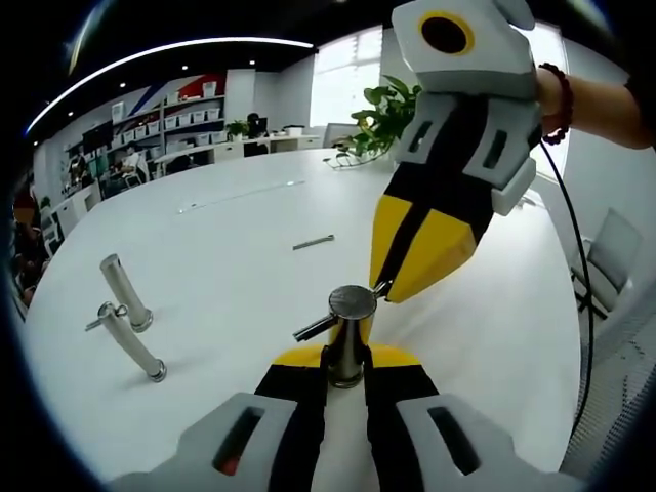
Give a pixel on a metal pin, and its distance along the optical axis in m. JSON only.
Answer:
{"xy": [350, 328], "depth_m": 0.083}

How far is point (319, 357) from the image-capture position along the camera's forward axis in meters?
0.09

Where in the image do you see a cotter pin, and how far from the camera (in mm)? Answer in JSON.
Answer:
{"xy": [310, 330], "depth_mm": 77}

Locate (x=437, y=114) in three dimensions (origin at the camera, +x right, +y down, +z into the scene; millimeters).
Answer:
(55, -78, 98)

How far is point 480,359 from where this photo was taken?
0.12m

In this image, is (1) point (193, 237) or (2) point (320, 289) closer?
(2) point (320, 289)

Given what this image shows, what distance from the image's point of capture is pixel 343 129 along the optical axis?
1.89 m

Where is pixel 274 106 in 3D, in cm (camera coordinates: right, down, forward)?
(-170.4, -363.2, 443.1)

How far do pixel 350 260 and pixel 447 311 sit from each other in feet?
0.35

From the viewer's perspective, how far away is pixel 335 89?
3.07 meters

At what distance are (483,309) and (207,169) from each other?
896mm

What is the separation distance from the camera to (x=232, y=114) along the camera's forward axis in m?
3.86

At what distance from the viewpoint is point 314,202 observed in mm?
366

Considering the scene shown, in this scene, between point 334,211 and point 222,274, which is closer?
point 222,274

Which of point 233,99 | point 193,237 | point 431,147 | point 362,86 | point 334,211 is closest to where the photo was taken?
point 431,147

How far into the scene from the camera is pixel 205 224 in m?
0.28

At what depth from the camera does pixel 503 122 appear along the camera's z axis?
0.228 feet

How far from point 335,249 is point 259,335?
130mm

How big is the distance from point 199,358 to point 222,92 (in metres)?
5.64
